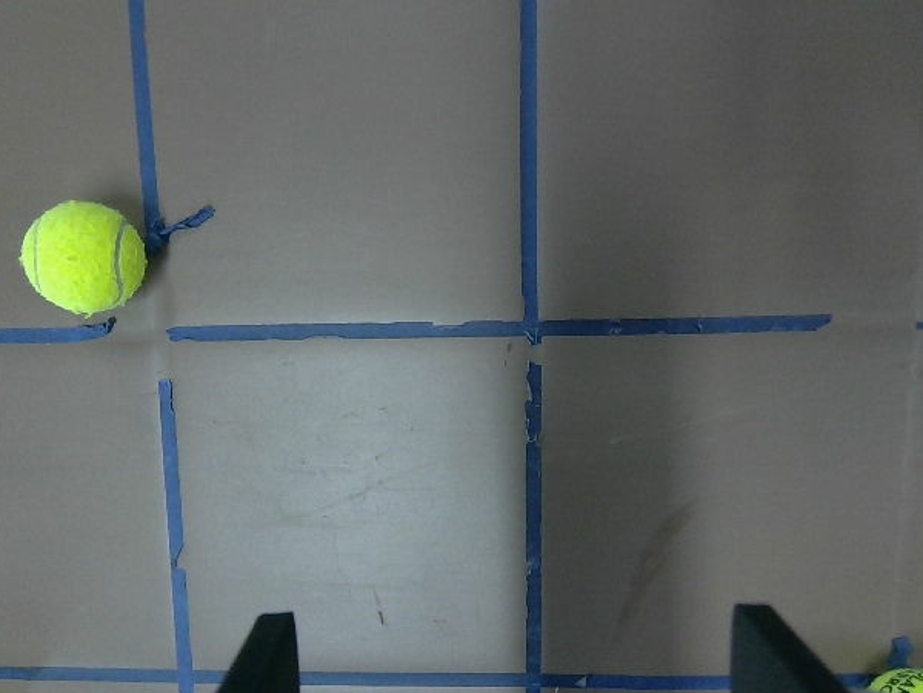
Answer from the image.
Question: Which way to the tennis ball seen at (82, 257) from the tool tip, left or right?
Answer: left

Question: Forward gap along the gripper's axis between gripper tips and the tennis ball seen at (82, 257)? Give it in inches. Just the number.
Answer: 9.9

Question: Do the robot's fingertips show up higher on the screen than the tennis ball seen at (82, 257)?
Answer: no

